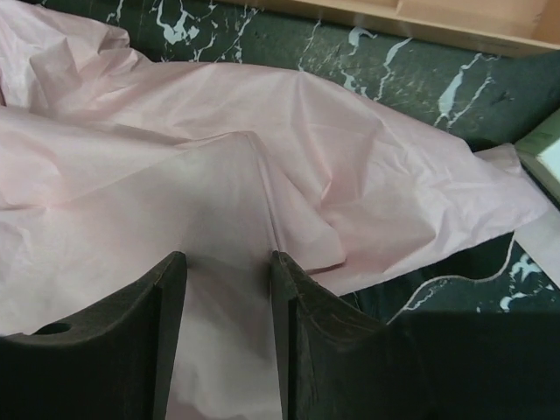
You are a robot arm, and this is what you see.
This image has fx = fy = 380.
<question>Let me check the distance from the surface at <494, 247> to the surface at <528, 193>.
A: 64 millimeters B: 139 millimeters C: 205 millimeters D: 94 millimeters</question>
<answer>D</answer>
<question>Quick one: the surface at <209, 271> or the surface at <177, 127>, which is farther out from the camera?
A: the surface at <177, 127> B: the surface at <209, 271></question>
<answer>A</answer>
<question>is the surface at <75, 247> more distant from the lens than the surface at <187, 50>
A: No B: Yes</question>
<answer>A</answer>
